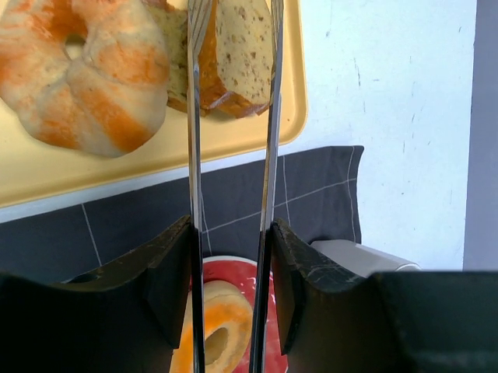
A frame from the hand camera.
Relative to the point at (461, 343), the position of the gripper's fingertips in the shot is higher.
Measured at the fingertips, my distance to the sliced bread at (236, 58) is 0.132 m.
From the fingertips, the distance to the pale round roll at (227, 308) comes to 0.142 m.
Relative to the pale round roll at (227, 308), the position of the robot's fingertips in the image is higher.
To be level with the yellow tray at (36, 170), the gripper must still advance 0.065 m.
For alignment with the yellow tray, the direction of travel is left.
